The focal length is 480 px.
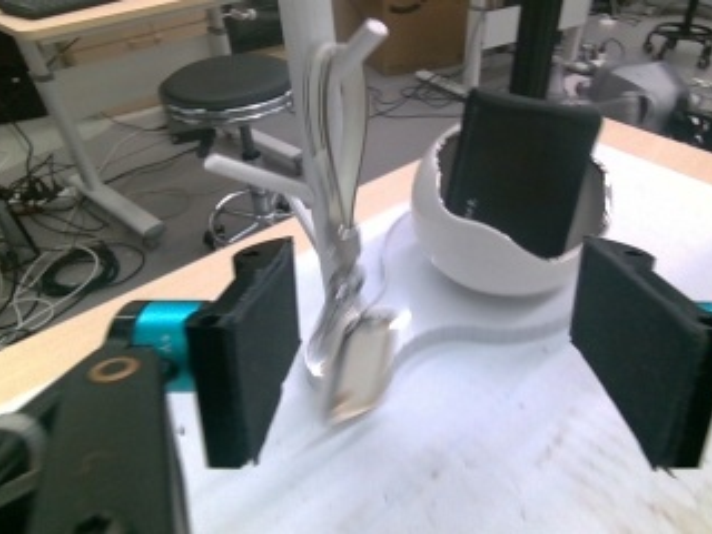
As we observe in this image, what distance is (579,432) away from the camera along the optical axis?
27.2 centimetres

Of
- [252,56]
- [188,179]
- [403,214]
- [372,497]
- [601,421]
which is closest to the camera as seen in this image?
[372,497]

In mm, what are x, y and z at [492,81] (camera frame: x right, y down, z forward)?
(718, -973, 2476)

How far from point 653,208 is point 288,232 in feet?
1.13

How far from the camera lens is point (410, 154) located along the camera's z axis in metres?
1.95

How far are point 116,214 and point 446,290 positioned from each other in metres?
1.48

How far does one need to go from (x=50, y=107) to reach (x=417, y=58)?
185.2 cm

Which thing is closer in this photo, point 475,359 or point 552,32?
point 475,359

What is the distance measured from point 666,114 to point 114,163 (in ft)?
6.89

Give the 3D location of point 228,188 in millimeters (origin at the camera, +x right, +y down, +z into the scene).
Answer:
(-454, -283, 1772)

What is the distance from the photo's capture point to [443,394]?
29.9cm

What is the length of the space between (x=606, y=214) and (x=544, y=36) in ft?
3.68

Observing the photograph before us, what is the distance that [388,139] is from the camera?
6.752 feet

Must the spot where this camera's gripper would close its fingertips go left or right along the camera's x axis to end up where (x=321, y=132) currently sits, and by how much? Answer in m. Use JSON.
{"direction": "left", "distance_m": 0.032}

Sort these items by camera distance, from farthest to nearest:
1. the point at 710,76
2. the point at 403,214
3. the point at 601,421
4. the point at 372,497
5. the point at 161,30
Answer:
the point at 710,76
the point at 161,30
the point at 403,214
the point at 601,421
the point at 372,497

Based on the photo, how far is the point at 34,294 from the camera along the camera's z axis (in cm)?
138.6

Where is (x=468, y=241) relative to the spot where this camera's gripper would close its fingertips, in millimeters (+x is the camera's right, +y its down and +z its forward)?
(50, -23, 177)

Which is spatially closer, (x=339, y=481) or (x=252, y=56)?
(x=339, y=481)

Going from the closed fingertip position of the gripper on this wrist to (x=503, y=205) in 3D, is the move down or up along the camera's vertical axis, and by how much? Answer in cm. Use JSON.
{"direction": "up", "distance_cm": 4.8}

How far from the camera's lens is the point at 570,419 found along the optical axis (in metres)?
0.28

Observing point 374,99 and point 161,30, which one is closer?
point 161,30

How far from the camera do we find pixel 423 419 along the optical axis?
0.944ft

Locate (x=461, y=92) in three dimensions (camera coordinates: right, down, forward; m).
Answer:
(0.531, -0.875, 2.383)

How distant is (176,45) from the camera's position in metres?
1.68

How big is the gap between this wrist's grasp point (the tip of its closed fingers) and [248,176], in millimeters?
122

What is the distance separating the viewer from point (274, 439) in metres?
0.29
